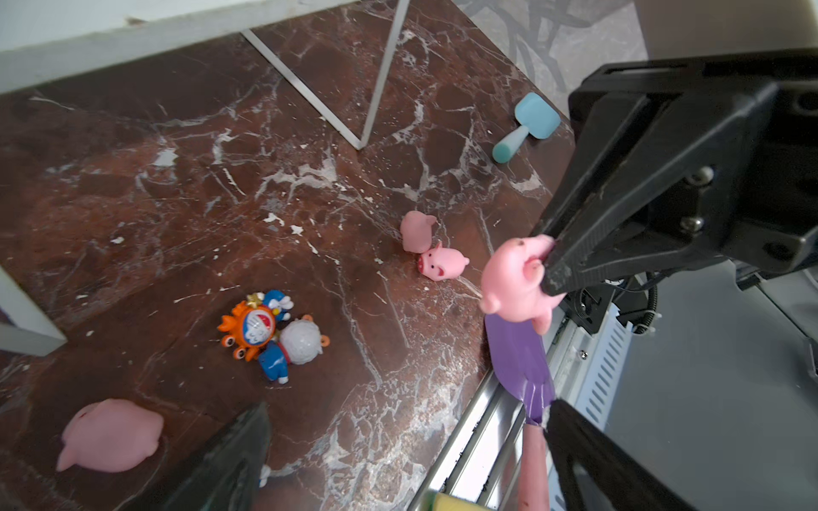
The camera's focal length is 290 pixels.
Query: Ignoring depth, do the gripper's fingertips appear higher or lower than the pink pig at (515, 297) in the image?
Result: lower
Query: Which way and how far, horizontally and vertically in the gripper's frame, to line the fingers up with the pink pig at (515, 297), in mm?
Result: right 40 mm, up 28 mm
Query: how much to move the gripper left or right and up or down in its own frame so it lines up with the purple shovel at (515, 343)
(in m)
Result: right 0.109 m, down 0.112 m
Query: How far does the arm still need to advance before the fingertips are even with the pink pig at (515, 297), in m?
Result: 0.025 m
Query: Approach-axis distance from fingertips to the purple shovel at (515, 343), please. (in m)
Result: 0.153 m
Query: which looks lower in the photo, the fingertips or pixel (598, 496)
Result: pixel (598, 496)
